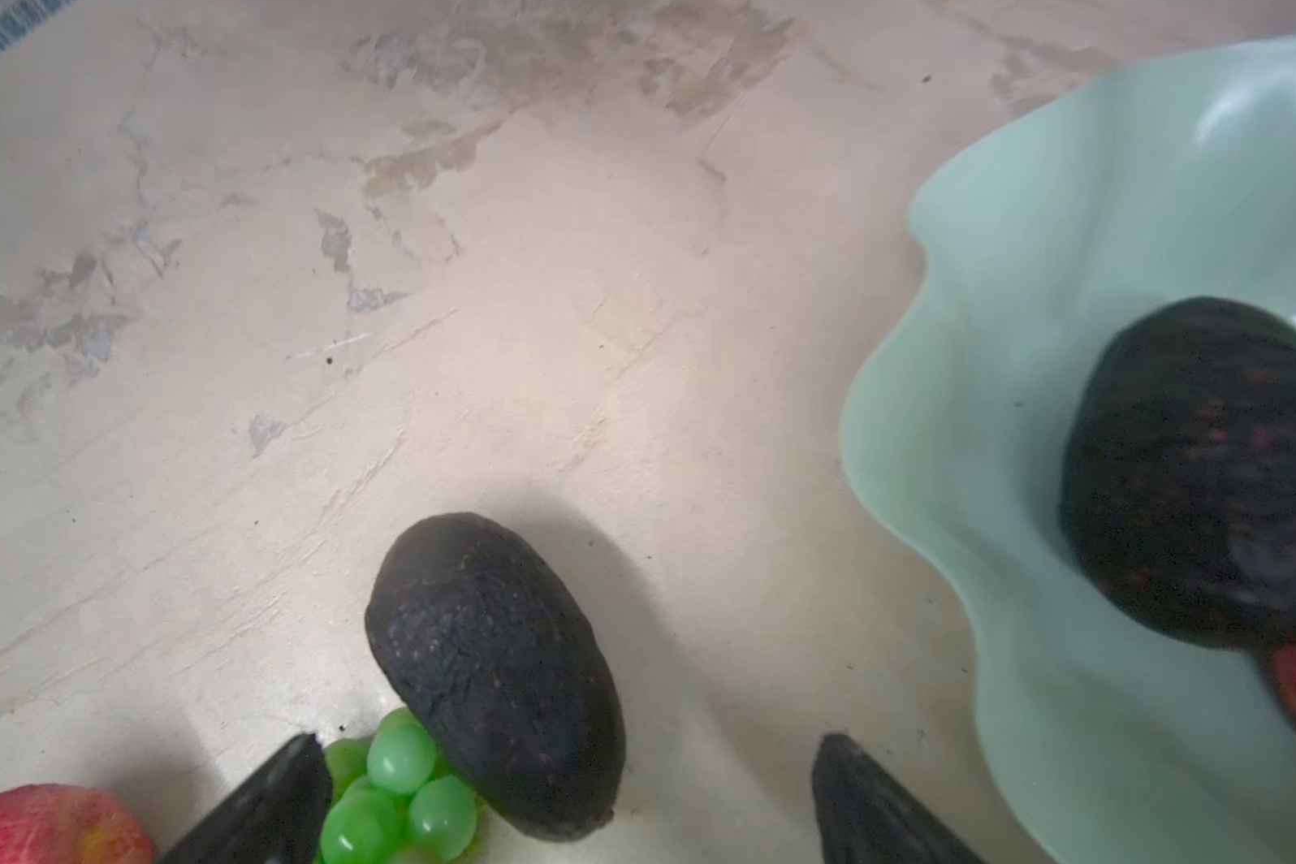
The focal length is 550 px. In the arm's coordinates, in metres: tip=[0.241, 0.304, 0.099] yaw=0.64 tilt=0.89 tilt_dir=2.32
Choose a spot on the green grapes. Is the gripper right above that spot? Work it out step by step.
Green grapes: at (381, 831)
Going straight down, the gripper lands at: (590, 758)
Error right in the picture ≈ -0.053 m
Error up in the picture ≈ -0.016 m
Picture right, in the arm's axes = (cos(yaw), sin(yaw)) = (cos(0.64), sin(0.64)) = (0.802, 0.597)
Picture up, in the arm's axes = (-sin(yaw), cos(yaw)) = (-0.597, 0.802)
Move = error right * picture right + error up * picture up = -0.053 * (0.802, 0.597) + (-0.016) * (-0.597, 0.802) = (-0.033, -0.044) m
New position = tip + move = (0.241, 0.304) + (-0.033, -0.044) = (0.208, 0.260) m
Length of the move = sqrt((-0.033)^2 + (-0.044)^2) = 0.055 m
Lined up (within 0.02 m)? 0.055 >= 0.02, so no
